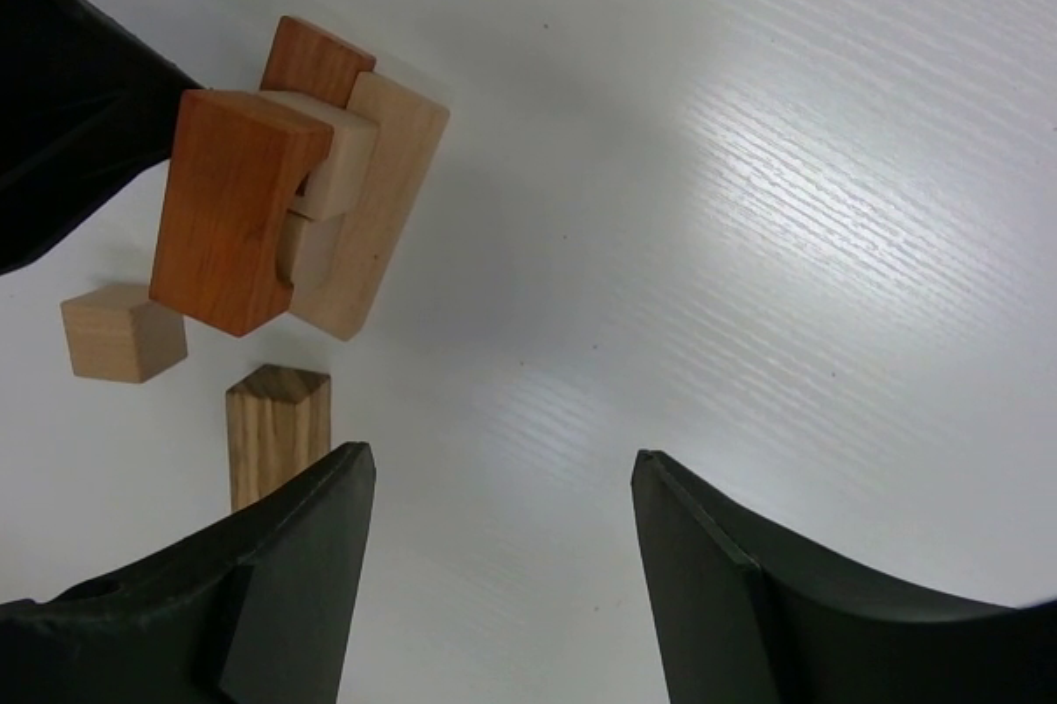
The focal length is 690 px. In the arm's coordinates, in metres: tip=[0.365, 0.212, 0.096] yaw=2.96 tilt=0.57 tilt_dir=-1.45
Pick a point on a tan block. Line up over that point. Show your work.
Tan block: at (331, 190)
Going straight down, the gripper lands at: (554, 331)
Gap right in the picture ≈ -0.064 m
Gap up in the picture ≈ 0.052 m
Picture right, in the arm's axes = (cos(yaw), sin(yaw)) = (cos(2.96), sin(2.96)) = (-0.984, 0.181)
Picture up, in the arm's axes = (-sin(yaw), cos(yaw)) = (-0.181, -0.984)
Move = gap right * picture right + gap up * picture up = -0.064 * (-0.984, 0.181) + 0.052 * (-0.181, -0.984) = (0.054, -0.063) m
Target = tip + move = (0.365, 0.212) + (0.054, -0.063) = (0.419, 0.149) m
Distance to move = sqrt(0.054^2 + (-0.063)^2) = 0.083 m
Lined up to begin with (within 0.02 m)? 0.083 >= 0.02, so no
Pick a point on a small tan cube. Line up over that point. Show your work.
Small tan cube: at (125, 338)
Going straight down, the gripper lands at: (554, 331)
Gap right in the picture ≈ -0.156 m
Gap up in the picture ≈ -0.002 m
Picture right, in the arm's axes = (cos(yaw), sin(yaw)) = (cos(2.96), sin(2.96)) = (-0.984, 0.181)
Picture up, in the arm's axes = (-sin(yaw), cos(yaw)) = (-0.181, -0.984)
Move = gap right * picture right + gap up * picture up = -0.156 * (-0.984, 0.181) + (-0.002) * (-0.181, -0.984) = (0.154, -0.026) m
Target = tip + move = (0.365, 0.212) + (0.154, -0.026) = (0.519, 0.186) m
Distance to move = sqrt(0.154^2 + (-0.026)^2) = 0.156 m
Lined up to begin with (within 0.02 m)? 0.156 >= 0.02, so no
